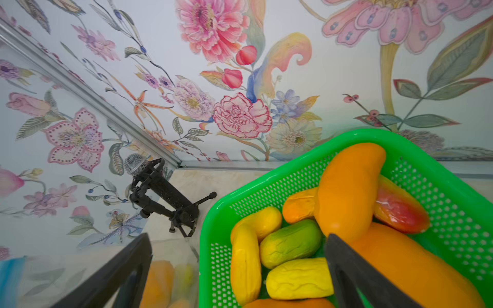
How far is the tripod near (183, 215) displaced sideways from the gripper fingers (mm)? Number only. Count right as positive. -140
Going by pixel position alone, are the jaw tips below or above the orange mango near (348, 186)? below
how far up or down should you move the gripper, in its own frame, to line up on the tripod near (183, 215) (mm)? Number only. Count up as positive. -233
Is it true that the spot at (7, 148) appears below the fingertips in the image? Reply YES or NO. NO
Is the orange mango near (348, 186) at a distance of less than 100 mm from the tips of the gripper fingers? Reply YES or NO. NO
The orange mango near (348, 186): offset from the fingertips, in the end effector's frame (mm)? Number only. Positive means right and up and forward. [147, -63, 129]
